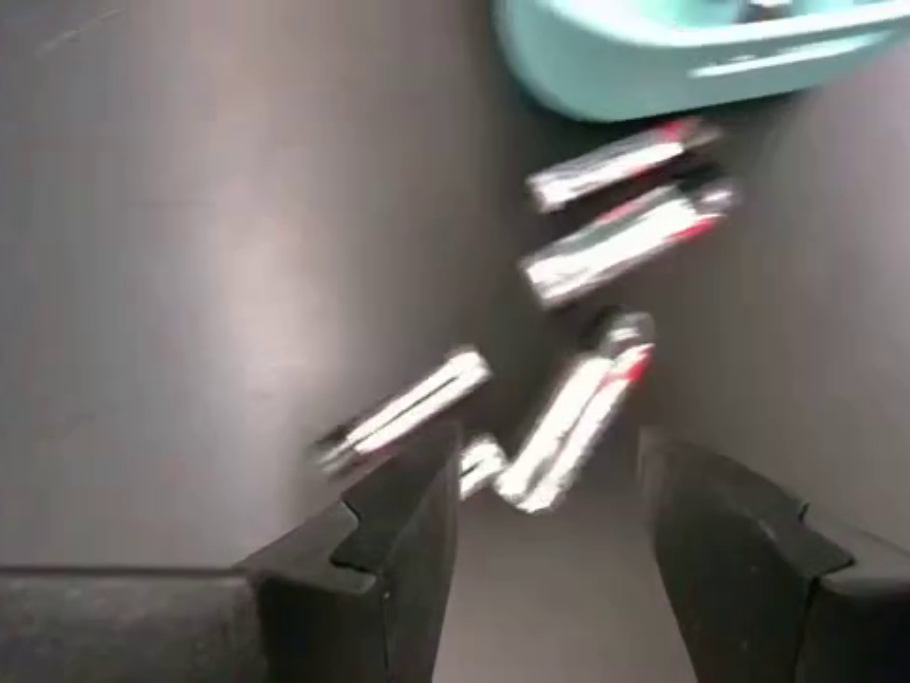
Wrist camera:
With the gripper as reference, the teal tray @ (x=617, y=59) sits to the right.
In the gripper's forward direction, the gap from the tips to the teal tray measures 0.022 m.
